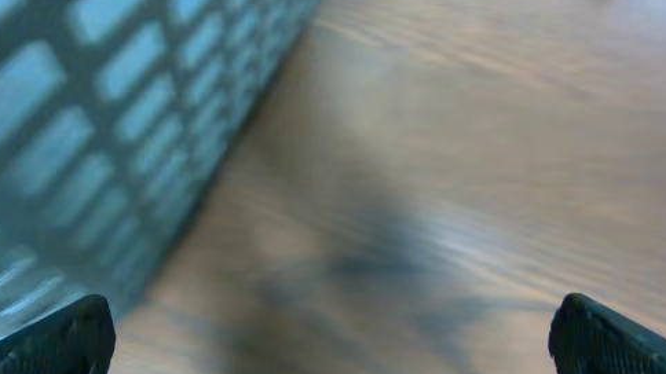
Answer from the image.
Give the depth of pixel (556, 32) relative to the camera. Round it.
40 centimeters
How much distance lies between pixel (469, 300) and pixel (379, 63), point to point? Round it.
19 centimeters
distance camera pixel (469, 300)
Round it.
28 centimeters
